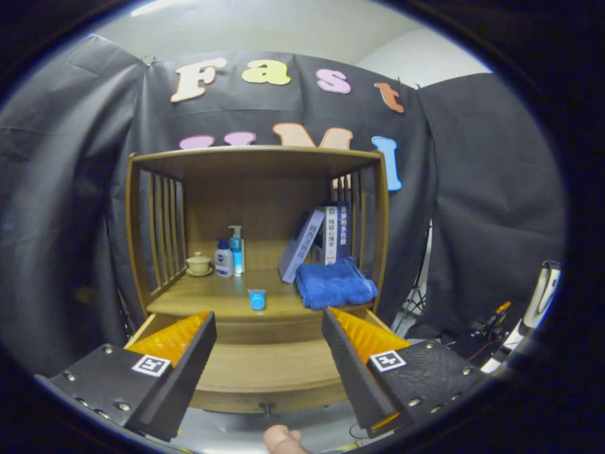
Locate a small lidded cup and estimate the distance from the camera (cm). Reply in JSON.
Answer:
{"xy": [198, 263], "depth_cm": 57.3}

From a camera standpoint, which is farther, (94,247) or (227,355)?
(94,247)

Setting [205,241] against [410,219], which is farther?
[410,219]

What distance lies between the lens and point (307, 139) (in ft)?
2.549

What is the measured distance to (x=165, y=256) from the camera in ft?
1.526

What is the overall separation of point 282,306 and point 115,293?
0.676 metres

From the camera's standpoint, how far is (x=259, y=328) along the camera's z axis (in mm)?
362

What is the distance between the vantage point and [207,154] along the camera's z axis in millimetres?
357

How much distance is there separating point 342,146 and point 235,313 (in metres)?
0.816

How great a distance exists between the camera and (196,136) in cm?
68.0

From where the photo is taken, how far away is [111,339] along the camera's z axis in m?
0.412

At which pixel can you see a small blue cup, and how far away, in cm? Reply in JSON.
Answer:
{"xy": [256, 299], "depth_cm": 41.0}

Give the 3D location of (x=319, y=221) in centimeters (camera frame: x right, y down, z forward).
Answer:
(4.9, -1.9, 57.6)

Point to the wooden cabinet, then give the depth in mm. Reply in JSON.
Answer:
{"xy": [132, 221], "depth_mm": 312}

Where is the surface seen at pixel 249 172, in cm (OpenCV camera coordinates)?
(-14.8, -18.4, 56.9)

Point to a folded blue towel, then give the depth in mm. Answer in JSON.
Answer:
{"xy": [334, 284], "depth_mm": 433}

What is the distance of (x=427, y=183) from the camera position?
99.0 centimetres

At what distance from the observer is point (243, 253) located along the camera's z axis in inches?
25.74

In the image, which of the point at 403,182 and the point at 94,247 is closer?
the point at 94,247

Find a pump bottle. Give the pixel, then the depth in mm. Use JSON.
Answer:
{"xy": [237, 250], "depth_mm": 622}

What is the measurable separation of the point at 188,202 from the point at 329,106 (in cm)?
79.1

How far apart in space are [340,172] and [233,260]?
17.79 inches
